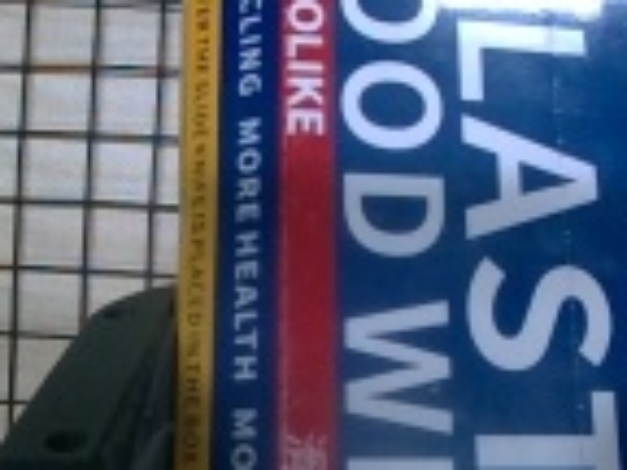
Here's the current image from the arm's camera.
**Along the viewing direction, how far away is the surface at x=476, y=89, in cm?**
About 8.6 cm.

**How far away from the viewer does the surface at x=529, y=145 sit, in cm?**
It's roughly 8.5 cm from the lens.

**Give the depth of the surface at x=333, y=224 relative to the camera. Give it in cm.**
The depth is 8.2 cm.

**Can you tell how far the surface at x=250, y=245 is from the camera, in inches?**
The camera is 3.2 in from the surface at x=250, y=245.

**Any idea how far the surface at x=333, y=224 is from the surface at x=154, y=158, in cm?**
It's about 11.0 cm.

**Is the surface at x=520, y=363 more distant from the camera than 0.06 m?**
Yes.

